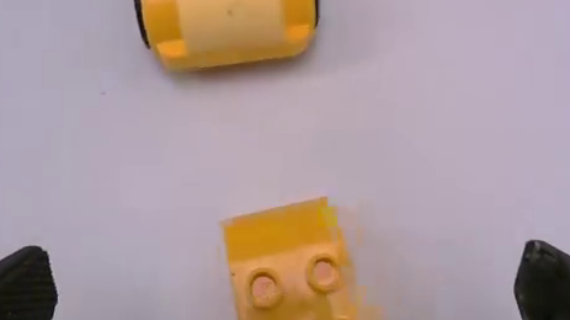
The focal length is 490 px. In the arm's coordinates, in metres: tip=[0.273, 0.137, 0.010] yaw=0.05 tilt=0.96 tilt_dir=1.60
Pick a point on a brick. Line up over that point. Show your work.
Brick: pixel (301, 291)
Where the gripper would land: (281, 287)
Gap right in the image ≈ 0.005 m
Gap up in the image ≈ 0.000 m
Image right, in the arm's axes = (cos(yaw), sin(yaw)) = (cos(0.05), sin(0.05)) = (0.999, 0.050)
Image up, in the arm's axes = (-sin(yaw), cos(yaw)) = (-0.050, 0.999)
Move = gap right * image right + gap up * image up = 0.005 * (0.999, 0.050) + 0.000 * (-0.050, 0.999) = (0.005, 0.000) m
New position = tip + move = (0.273, 0.137) + (0.005, 0.000) = (0.278, 0.137) m
Distance to move = sqrt(0.005^2 + 0.000^2) = 0.005 m
Lined up before the move (within 0.02 m)? 0.005 < 0.02, so yes
